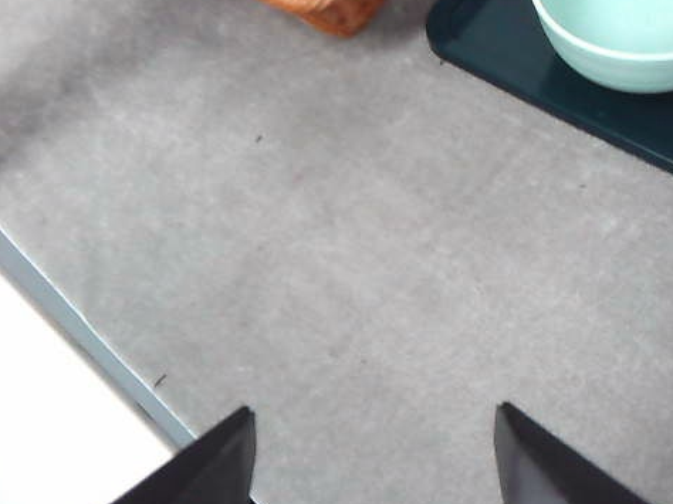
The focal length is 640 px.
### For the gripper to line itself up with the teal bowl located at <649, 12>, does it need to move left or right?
Right.

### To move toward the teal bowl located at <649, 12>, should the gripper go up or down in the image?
Up.

